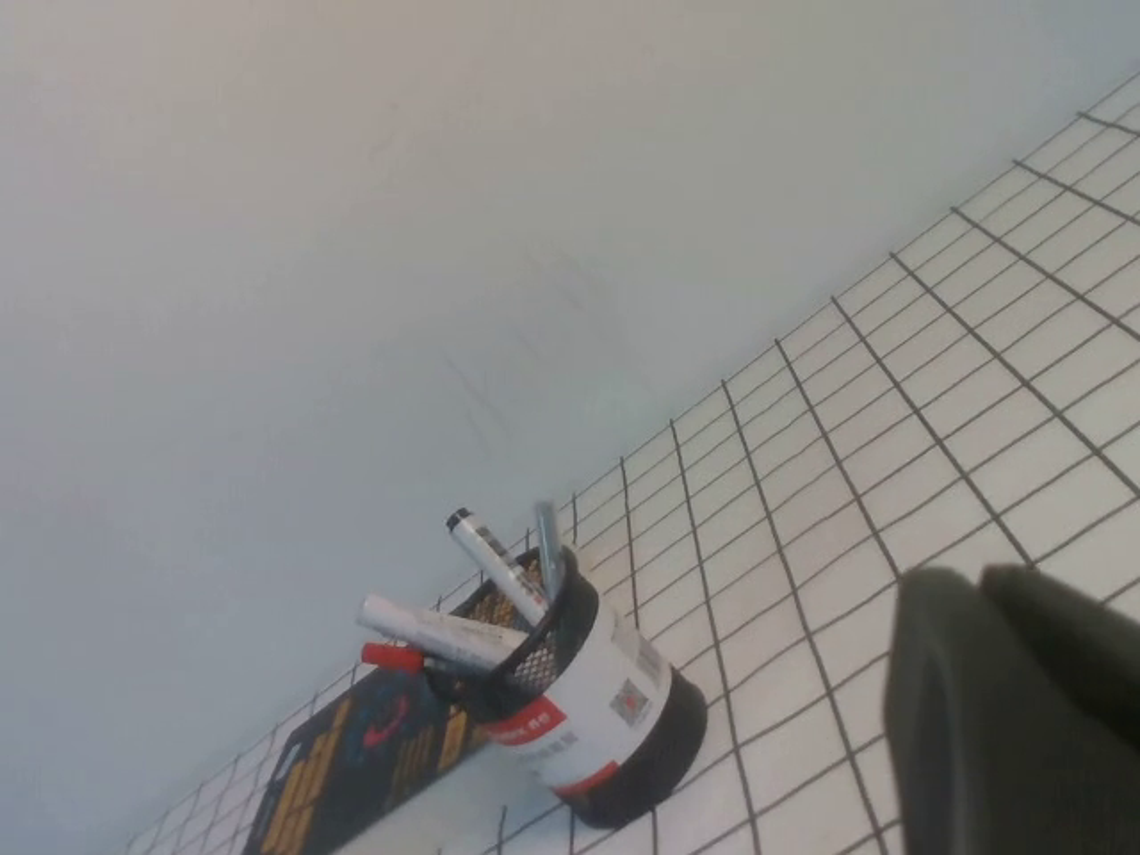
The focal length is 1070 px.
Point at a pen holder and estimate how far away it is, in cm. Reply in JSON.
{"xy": [588, 704], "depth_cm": 46.0}
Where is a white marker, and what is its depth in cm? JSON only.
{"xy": [472, 535], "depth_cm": 50.2}
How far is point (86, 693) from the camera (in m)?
0.923
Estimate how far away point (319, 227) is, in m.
0.735
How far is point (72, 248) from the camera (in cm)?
74.5
